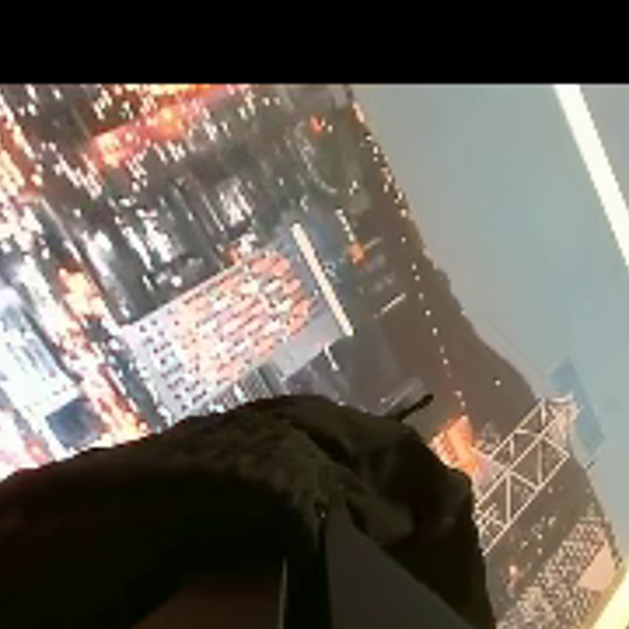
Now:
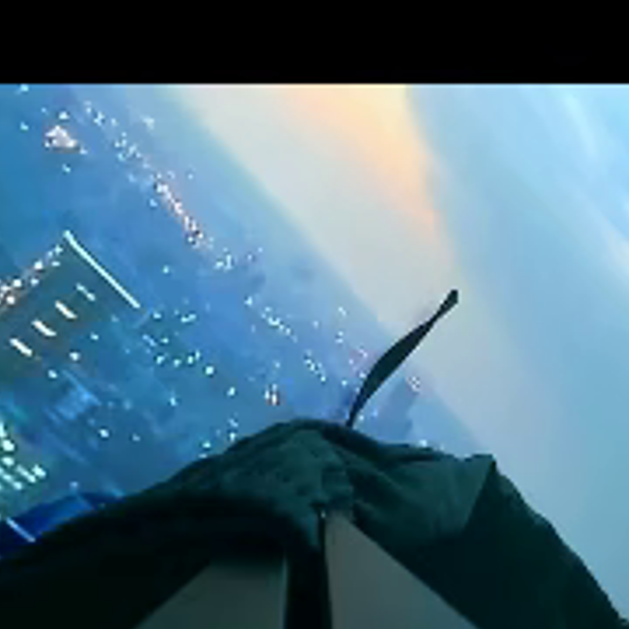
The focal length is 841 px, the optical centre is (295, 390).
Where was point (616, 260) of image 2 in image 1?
[580, 368]
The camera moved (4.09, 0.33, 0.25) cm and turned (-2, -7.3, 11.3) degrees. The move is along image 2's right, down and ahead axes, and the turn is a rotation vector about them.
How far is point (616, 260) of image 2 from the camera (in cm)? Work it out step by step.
Match in image 1: (580, 368)
Lens distortion: small
Without the rotation = (580, 368) rotated by (2, 7.3, -11.3) degrees = (692, 267)
Shift in x = 692 - 616 = 76 px
Pixels from centre = 692 - 295 = 397 px
Depth = (focal length * move right - pixels from centre * move ahead) / shift = (841 * 4.09 - 397 * 0.25) / 76 = (3439.69 - 99.25) / 76 = 3340.44 / 76 = 44.0 cm
